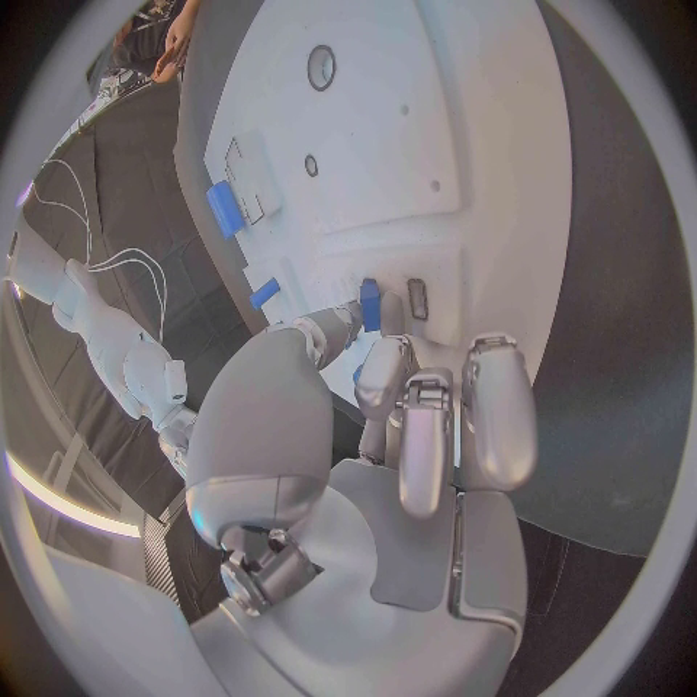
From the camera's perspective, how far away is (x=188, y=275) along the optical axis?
76.0 cm

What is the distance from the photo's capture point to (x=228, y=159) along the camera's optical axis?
13.6cm

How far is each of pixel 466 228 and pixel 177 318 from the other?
114.7 cm

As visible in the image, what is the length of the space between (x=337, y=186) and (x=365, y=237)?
3.2 centimetres

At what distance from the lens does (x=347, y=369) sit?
0.862 ft

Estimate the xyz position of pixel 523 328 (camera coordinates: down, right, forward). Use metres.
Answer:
(-0.009, 0.091, 0.081)

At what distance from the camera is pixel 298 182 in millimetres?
123

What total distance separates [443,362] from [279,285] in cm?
19.2

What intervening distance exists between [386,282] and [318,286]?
0.284ft

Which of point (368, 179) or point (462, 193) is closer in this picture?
point (462, 193)

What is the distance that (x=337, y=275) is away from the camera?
154mm

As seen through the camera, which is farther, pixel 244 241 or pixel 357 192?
pixel 244 241

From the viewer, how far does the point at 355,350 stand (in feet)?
0.72

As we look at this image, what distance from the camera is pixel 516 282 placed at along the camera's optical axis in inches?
2.88

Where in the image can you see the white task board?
(479, 174)

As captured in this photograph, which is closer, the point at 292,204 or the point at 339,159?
the point at 339,159

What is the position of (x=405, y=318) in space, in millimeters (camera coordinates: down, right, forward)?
(-17, 36, 129)

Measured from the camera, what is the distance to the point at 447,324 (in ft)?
0.35
